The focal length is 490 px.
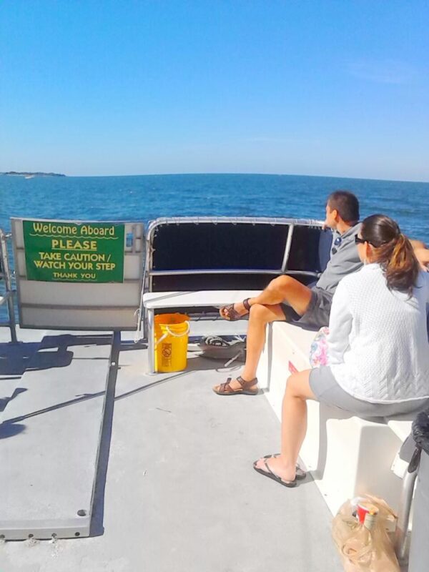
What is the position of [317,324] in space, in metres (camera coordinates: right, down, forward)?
(0.73, 0.27, 3.47)

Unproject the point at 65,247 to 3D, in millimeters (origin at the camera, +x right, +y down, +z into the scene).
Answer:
(-1353, -354, 4434)

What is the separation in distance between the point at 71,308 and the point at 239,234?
1.76 metres

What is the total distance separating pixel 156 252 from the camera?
4.65 meters

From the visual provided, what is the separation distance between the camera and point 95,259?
450 cm

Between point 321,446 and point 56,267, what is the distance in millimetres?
2911

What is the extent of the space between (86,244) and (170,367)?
137 cm

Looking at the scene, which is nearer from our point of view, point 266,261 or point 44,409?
point 44,409

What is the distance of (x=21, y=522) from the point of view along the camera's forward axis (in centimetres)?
229

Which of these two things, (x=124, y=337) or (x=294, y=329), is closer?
(x=294, y=329)

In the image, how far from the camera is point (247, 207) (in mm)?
38312

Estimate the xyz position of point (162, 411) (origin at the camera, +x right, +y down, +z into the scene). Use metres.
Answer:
(-0.37, 0.89, 3.47)

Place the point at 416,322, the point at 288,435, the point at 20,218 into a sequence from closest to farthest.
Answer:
the point at 416,322
the point at 288,435
the point at 20,218

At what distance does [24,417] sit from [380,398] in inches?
88.1

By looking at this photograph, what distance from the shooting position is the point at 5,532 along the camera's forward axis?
224 cm

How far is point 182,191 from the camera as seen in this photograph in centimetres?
6138

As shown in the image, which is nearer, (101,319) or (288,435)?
(288,435)

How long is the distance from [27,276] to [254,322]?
223cm

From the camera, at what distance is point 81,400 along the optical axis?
11.3 ft

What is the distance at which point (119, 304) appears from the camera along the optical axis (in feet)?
15.3

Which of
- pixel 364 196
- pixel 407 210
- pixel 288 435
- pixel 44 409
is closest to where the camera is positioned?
pixel 288 435

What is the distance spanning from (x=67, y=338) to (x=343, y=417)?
115 inches

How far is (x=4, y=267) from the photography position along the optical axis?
441 cm
